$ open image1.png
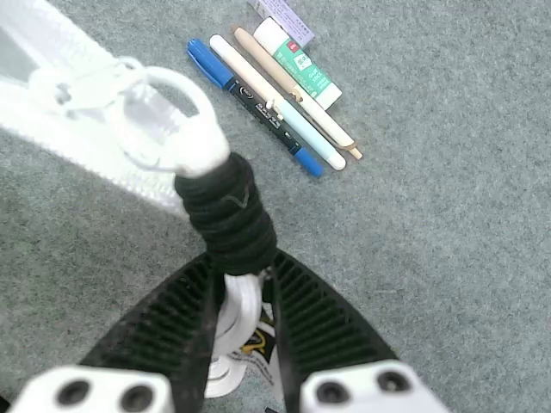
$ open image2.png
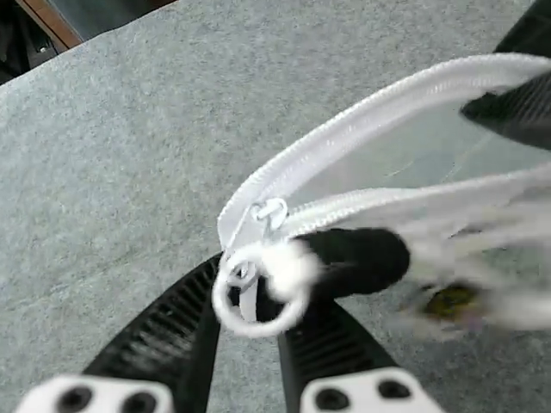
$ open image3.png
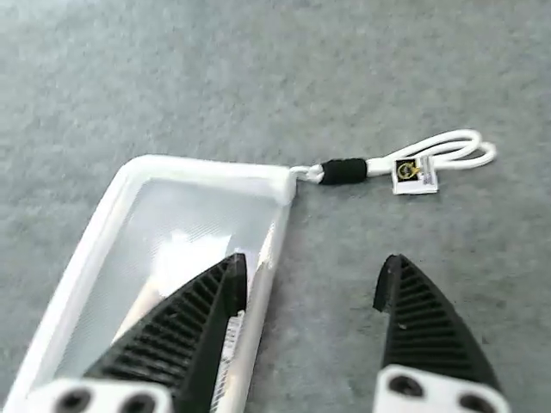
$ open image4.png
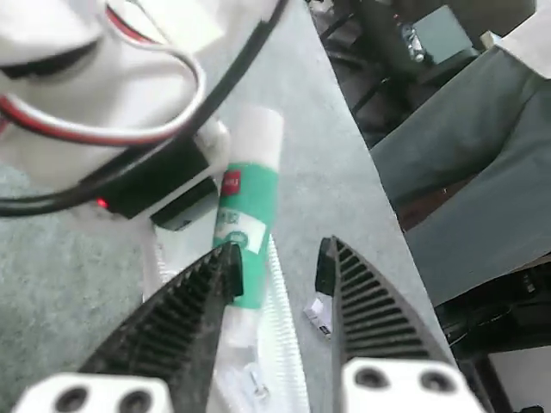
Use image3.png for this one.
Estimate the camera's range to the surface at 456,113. 0.287 m
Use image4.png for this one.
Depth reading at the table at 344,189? 0.535 m
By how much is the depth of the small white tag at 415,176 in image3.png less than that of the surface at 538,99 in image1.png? 0.100 m
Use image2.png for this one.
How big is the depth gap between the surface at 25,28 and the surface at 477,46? 1.274 m
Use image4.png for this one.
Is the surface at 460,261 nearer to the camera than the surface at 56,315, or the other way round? the surface at 56,315
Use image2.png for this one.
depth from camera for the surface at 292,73 0.396 m
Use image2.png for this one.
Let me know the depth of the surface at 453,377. 0.275 m
